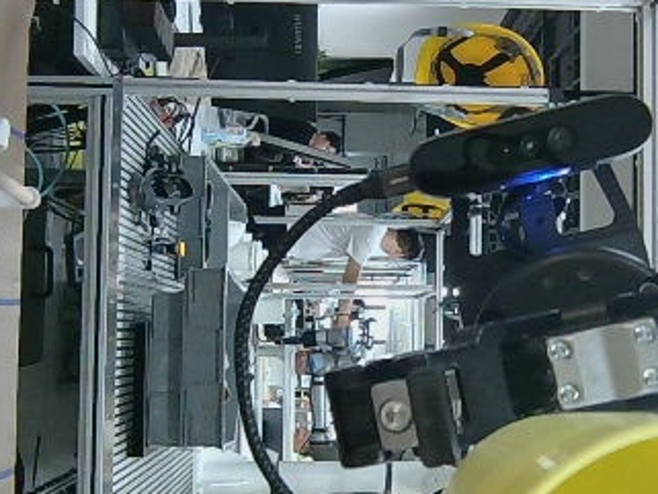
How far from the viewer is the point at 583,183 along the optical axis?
33.3cm

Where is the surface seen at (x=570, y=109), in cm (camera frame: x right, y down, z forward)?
(8.6, -4.9, 33.5)

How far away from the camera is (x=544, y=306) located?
0.286 meters

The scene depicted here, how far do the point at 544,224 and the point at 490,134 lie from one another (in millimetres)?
38

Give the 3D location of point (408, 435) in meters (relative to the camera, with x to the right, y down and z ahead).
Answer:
(0.023, 0.053, 0.265)

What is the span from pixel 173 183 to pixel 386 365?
6.387 ft

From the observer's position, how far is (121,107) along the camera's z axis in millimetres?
1877

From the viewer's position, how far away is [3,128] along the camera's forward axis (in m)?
0.854

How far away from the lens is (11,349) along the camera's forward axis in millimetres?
1352

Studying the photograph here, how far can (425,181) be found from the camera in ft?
1.109

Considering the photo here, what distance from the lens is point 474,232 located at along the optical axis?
33.0cm

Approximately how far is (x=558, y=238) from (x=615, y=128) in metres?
0.049

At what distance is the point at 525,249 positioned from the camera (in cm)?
31.2

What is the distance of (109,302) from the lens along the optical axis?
6.259 feet

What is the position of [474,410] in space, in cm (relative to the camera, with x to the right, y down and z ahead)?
(4.1, 4.7, 26.6)
